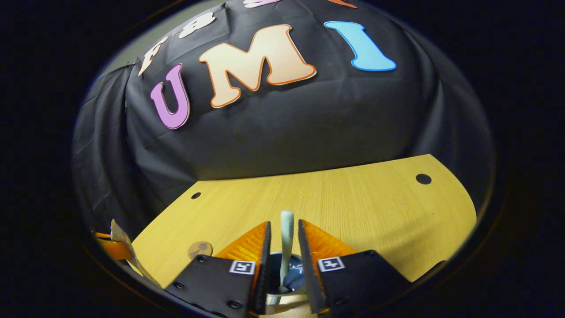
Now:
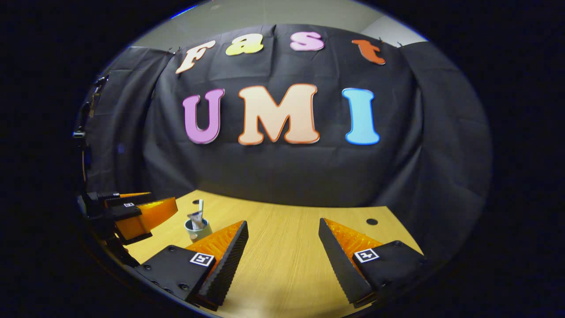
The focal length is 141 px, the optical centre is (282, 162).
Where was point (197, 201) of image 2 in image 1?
[196, 195]
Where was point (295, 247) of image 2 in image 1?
hidden
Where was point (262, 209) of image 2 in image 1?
[268, 187]
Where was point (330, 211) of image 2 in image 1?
[363, 171]
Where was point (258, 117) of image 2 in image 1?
[227, 71]
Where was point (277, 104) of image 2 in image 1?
[246, 51]
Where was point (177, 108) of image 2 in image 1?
[148, 104]
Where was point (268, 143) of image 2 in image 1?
[249, 96]
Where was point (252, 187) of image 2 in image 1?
[251, 162]
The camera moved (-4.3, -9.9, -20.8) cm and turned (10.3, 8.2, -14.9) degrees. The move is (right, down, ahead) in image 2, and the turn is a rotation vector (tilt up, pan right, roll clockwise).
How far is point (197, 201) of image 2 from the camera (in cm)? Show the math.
Same point in image 1: (196, 195)
Lens distortion: too large to triangulate
Estimated depth ~ 65.3 cm
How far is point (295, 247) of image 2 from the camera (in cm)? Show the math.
Same point in image 1: hidden, so can't triangulate
Estimated depth ~ 39.7 cm
